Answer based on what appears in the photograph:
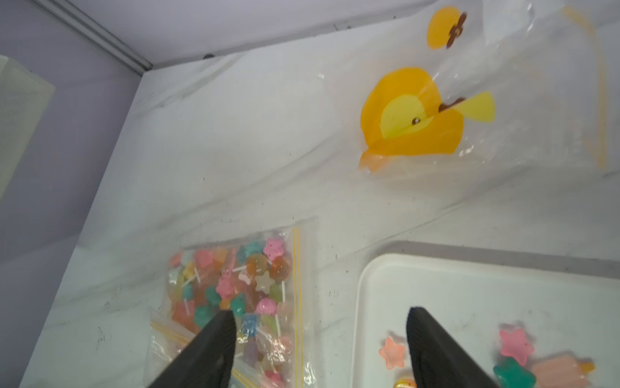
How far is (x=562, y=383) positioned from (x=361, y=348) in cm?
13.8

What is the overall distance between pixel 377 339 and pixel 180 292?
0.239 meters

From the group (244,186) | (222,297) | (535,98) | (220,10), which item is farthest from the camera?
(220,10)

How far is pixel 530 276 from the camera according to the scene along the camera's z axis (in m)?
0.187

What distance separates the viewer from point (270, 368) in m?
0.253

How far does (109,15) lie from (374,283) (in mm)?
629

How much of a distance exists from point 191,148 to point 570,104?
0.476 metres

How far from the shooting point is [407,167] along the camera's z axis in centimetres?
25.2

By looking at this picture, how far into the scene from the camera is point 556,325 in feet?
0.576

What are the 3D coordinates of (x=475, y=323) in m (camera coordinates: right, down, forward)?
(0.132, 0.095, 0.196)

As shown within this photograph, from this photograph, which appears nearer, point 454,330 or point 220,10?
point 454,330

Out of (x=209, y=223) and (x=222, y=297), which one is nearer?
(x=222, y=297)

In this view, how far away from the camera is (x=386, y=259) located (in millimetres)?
233

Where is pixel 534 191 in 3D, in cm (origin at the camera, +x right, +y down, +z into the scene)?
(18.9, -0.2, 20.1)

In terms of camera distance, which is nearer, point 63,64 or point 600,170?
point 600,170

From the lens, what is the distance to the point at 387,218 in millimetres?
248

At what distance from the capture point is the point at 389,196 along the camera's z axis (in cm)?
25.3

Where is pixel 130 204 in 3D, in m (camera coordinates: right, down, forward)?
(-0.317, 0.015, 0.446)

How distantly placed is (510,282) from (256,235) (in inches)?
10.02

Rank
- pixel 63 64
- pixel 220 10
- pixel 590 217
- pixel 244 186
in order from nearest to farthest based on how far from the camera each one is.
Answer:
pixel 590 217 → pixel 244 186 → pixel 220 10 → pixel 63 64

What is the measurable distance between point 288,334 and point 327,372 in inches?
1.93

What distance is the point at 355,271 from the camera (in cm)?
24.8

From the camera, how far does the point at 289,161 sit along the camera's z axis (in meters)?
0.320
